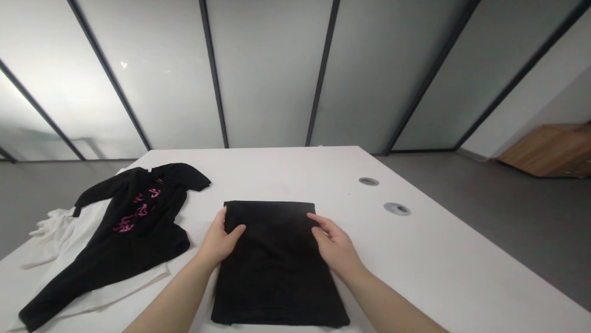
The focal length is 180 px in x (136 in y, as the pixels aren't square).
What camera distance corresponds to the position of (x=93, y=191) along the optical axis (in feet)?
1.54

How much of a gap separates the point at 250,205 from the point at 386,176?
627 mm

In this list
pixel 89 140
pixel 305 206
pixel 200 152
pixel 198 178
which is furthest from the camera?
pixel 89 140

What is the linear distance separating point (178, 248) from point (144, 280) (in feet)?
0.33

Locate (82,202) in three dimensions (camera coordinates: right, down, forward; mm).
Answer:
(-683, 156, 439)

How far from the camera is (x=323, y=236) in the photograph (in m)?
0.42

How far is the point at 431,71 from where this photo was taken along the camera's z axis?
2.12 m

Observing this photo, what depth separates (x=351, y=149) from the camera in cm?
109.6

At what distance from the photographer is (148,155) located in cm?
82.6

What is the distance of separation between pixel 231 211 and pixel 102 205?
43.1 cm

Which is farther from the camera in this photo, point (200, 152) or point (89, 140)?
point (89, 140)

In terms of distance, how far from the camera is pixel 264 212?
0.46 m

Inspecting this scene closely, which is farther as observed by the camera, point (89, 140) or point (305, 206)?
point (89, 140)

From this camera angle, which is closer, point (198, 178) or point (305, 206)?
point (305, 206)

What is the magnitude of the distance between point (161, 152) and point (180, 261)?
2.641 ft

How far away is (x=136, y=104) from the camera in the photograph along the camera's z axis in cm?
168.6

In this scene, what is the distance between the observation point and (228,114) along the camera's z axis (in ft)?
6.61

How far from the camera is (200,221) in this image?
493mm

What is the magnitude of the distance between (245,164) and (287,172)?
0.675 ft

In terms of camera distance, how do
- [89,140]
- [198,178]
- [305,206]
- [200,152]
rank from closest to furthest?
[305,206]
[198,178]
[200,152]
[89,140]

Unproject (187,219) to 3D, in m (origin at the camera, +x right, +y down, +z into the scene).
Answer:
(-0.325, 0.219, 0.493)

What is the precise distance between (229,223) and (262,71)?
1931 millimetres

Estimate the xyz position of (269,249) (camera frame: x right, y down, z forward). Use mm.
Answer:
(-61, 260, 421)
